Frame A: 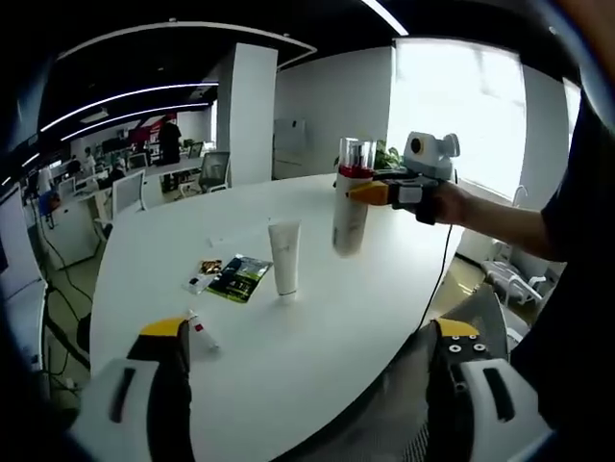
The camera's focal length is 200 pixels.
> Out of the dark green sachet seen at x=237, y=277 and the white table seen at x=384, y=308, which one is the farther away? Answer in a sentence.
The dark green sachet lies farther out.
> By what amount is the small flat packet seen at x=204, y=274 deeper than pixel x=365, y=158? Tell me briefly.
24.2 cm more distance.
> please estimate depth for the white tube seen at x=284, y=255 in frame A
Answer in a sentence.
The white tube seen at x=284, y=255 in frame A sits about 35.5 cm away.
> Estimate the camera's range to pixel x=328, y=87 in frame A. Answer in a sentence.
Pixel x=328, y=87 in frame A sits about 261.8 cm away.
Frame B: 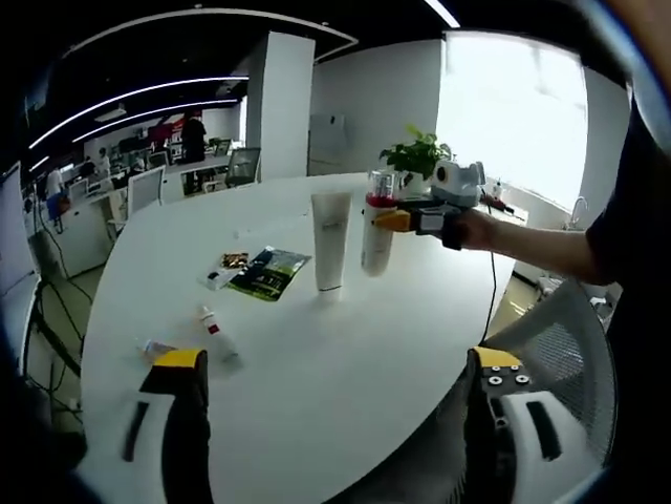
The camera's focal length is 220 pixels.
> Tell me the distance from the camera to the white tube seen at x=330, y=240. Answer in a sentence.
I'd estimate 31.1 cm.
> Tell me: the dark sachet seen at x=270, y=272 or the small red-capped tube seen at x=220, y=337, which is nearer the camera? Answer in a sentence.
The nearer one is the small red-capped tube.
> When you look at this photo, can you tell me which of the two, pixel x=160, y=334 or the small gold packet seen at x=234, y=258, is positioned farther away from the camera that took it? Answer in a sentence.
The small gold packet seen at x=234, y=258 is the farther one.
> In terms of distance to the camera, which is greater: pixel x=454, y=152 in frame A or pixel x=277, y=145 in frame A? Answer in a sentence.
Pixel x=277, y=145 in frame A is further.
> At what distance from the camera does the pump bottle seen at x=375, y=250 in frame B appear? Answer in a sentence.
It's roughly 30.6 cm from the lens.
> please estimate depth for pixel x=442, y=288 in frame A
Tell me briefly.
Roughly 155.9 cm from the viewpoint.
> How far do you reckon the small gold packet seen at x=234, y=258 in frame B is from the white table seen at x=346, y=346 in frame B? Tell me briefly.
roughly 32.4 cm
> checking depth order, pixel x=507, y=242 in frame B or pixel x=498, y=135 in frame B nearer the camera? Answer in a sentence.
Pixel x=507, y=242 in frame B is closer.
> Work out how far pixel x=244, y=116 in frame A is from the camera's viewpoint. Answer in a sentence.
The depth is 248.3 cm.
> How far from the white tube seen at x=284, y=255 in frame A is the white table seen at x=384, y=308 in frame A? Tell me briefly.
~25.4 cm
